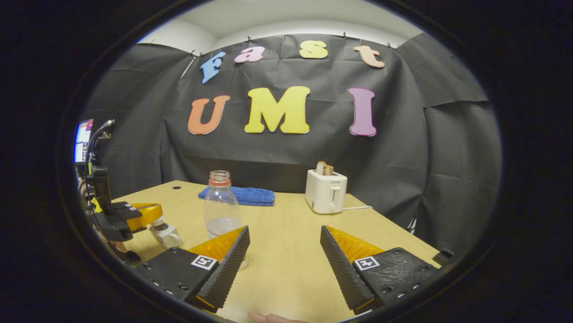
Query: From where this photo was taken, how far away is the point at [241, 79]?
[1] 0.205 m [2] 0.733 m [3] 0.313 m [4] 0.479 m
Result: 2
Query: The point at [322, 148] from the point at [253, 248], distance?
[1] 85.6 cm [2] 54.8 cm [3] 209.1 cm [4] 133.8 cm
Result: 2
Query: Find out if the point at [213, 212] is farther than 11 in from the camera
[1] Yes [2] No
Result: 2
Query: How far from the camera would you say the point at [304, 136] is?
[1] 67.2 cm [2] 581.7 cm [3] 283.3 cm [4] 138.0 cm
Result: 1
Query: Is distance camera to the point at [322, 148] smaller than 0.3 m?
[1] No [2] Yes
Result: 1
